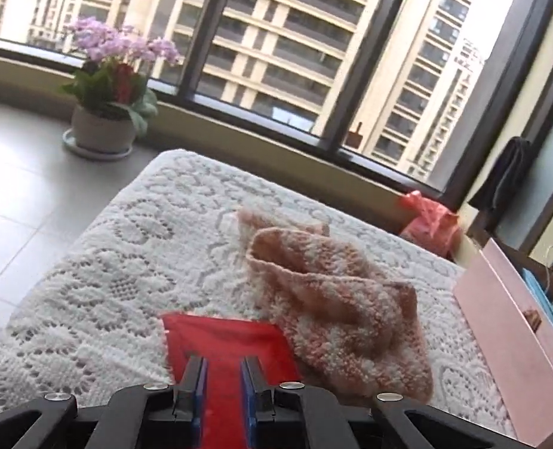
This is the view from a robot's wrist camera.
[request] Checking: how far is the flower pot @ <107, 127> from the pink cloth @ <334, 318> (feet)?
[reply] about 4.8 feet
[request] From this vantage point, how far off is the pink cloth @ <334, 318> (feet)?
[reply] about 0.8 feet
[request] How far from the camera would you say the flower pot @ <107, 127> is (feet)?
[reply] about 4.9 feet
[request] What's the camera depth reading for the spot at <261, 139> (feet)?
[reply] about 6.1 feet
